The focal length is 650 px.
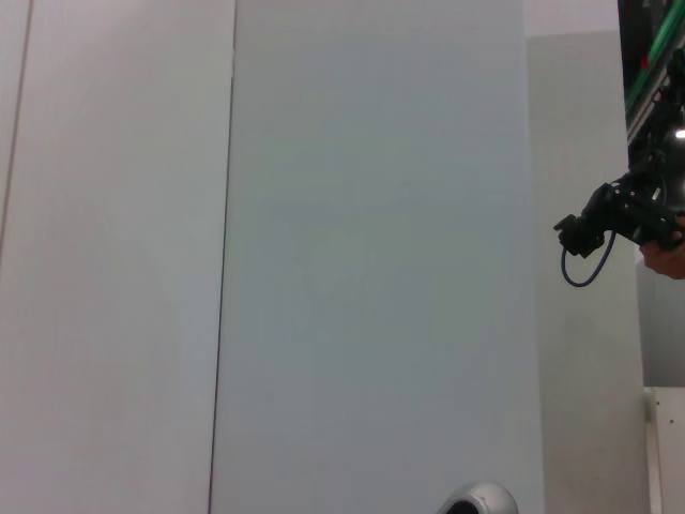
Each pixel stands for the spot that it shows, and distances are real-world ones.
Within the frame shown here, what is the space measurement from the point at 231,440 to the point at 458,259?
0.360m

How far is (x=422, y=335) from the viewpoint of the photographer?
2.631 ft

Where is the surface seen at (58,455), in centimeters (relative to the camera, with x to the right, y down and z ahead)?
(-21.9, 15.5, 52.0)

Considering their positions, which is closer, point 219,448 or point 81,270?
point 81,270

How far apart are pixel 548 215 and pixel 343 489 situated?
4.631 ft

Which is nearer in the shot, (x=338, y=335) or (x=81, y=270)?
(x=81, y=270)

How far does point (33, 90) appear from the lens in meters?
0.505

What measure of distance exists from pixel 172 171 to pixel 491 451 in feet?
1.597

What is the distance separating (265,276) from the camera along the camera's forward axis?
84.7cm

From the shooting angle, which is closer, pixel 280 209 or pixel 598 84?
pixel 280 209

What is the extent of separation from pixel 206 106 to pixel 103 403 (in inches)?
15.97

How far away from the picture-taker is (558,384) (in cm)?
187.1

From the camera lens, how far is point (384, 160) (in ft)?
2.807

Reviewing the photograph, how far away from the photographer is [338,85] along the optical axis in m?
0.888

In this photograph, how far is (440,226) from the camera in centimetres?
82.7

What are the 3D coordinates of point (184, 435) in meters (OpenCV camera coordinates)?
(-0.170, 0.197, 0.738)

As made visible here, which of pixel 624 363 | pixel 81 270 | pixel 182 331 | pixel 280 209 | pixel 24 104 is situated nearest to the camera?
pixel 24 104

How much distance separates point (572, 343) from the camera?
1894mm

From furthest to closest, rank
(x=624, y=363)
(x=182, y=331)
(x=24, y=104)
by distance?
(x=624, y=363), (x=182, y=331), (x=24, y=104)

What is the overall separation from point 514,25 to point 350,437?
574 mm

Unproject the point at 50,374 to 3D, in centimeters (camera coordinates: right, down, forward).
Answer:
(-22.2, 8.9, 51.4)

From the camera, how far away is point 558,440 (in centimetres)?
182.2

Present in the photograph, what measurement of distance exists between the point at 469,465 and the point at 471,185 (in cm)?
34.2
